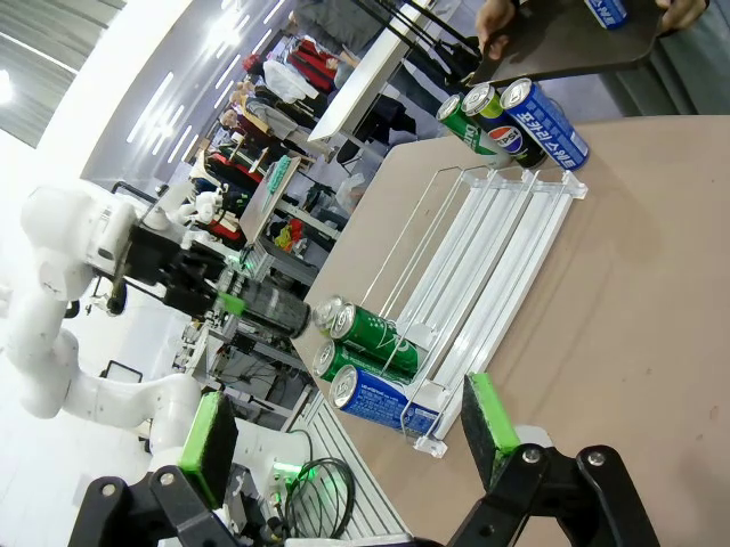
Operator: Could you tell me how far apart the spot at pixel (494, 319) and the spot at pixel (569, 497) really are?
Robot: Around 41.6 centimeters.
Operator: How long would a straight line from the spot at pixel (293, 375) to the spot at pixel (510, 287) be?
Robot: Around 289.5 centimeters.
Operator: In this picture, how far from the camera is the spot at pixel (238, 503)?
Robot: Around 105.7 centimeters.
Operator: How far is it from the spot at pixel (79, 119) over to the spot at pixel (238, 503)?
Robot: Around 386.7 centimeters.
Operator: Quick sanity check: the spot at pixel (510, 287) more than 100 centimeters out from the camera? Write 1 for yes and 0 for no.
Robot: 0
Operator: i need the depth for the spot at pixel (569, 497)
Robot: Around 9.0 centimeters.
